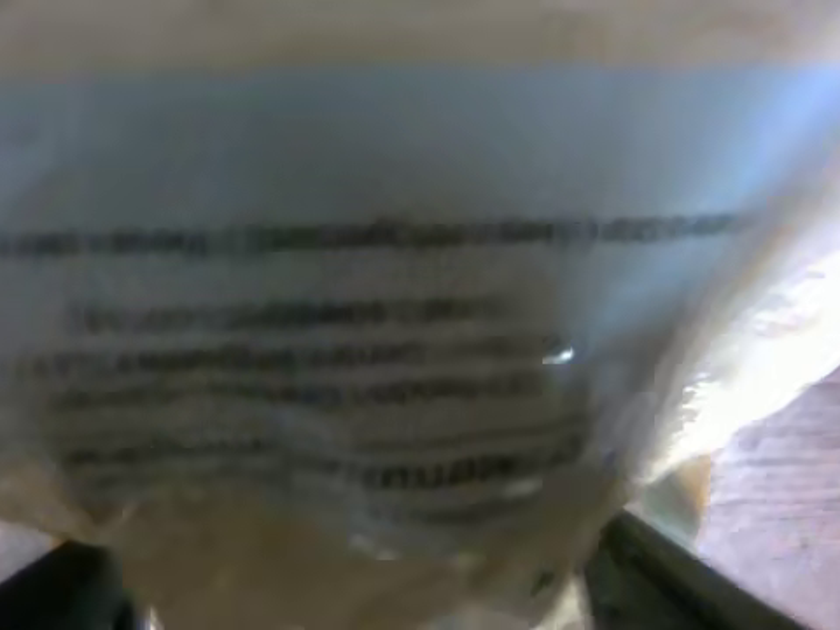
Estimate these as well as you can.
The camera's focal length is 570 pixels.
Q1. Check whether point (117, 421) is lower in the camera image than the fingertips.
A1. No

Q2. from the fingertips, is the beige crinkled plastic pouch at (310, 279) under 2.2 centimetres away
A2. No

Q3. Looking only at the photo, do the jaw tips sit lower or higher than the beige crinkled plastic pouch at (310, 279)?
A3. Lower

